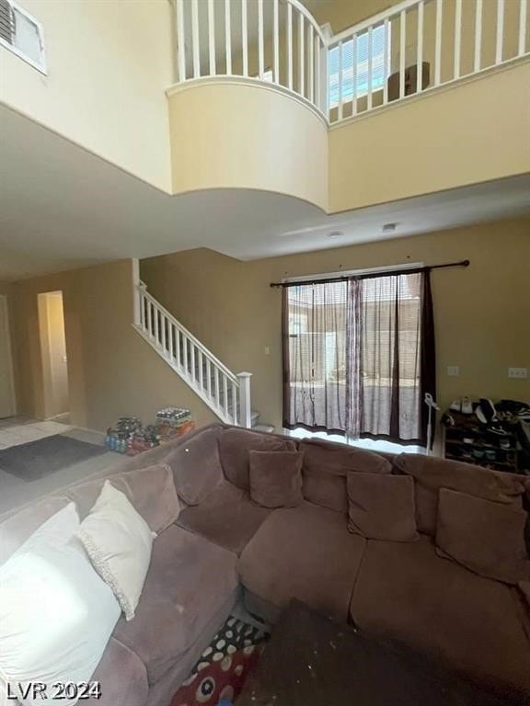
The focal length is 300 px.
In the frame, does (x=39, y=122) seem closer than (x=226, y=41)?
Yes

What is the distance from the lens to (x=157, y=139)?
212 centimetres

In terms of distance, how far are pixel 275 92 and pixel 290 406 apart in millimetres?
3388

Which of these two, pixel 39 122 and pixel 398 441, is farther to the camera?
pixel 398 441

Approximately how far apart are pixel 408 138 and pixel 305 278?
2.09 meters

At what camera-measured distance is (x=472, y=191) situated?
2215 mm

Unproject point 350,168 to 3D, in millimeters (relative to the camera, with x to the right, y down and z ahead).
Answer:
(673, -1459, 2400)

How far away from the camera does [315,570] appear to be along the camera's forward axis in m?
1.45

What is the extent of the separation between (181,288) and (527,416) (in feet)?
16.1

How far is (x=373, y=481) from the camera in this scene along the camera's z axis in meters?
1.78

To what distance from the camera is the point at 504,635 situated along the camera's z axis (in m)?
1.13

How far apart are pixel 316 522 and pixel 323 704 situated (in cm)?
89

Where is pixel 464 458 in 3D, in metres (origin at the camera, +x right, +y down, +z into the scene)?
(2.01, 1.06, 3.06)

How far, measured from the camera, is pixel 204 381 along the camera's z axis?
4000 mm

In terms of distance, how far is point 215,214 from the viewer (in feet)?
8.71

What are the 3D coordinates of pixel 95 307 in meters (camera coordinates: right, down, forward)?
(-2.48, -0.66, 4.43)

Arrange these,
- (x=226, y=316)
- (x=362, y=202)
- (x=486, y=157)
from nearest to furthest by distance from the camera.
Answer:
1. (x=486, y=157)
2. (x=362, y=202)
3. (x=226, y=316)

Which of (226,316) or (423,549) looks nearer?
(423,549)

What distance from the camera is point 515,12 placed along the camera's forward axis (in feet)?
8.11

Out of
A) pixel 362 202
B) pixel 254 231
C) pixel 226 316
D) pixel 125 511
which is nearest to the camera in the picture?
pixel 125 511

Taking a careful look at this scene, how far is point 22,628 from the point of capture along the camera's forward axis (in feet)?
2.90

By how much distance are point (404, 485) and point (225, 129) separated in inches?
101

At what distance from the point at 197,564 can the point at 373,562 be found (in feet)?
2.83
